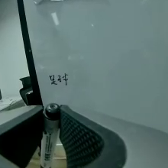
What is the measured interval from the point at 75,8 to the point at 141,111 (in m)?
0.33

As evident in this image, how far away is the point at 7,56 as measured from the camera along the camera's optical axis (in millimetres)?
2081

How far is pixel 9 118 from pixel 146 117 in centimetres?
34.4

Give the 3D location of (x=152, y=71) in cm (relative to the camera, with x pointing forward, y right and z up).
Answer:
(30.1, 18.2, 2.5)

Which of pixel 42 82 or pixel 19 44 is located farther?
pixel 19 44

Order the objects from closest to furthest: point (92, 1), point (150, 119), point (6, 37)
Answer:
1. point (92, 1)
2. point (150, 119)
3. point (6, 37)

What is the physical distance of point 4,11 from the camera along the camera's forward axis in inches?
73.82

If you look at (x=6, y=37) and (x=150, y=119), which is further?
(x=6, y=37)

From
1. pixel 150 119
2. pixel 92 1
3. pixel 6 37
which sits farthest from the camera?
pixel 6 37

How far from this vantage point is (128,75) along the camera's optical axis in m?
0.30

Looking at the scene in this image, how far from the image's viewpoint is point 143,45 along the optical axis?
0.29 meters

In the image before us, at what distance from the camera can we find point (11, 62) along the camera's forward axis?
2.11m

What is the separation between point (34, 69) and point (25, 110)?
0.724ft

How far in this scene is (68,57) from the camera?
0.944 feet

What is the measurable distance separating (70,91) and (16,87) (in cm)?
234.9

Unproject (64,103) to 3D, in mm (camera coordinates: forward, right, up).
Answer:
(311, -50, -53)

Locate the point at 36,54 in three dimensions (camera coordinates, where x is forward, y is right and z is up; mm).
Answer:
(283, -127, 76)

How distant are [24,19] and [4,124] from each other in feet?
1.01

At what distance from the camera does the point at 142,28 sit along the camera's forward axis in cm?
27.9

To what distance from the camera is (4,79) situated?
2172mm

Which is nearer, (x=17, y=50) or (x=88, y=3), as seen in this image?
(x=88, y=3)

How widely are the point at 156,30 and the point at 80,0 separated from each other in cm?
22.3

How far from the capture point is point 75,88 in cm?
30.4
